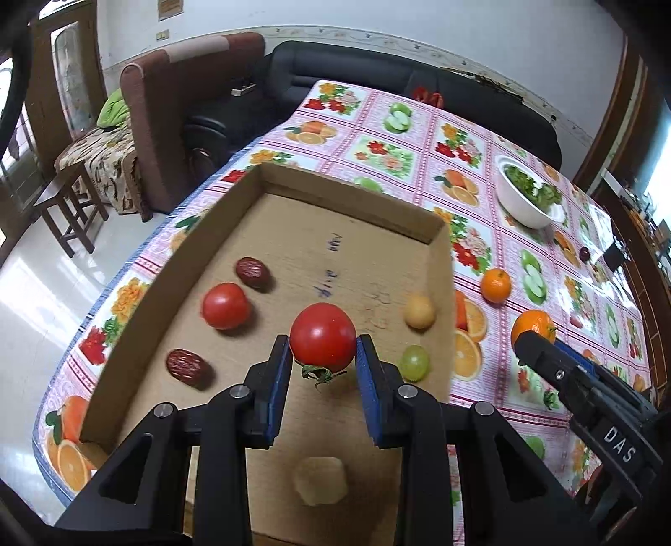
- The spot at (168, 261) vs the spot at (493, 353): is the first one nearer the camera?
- Yep
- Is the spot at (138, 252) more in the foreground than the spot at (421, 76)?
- Yep
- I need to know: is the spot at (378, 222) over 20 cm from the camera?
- Yep
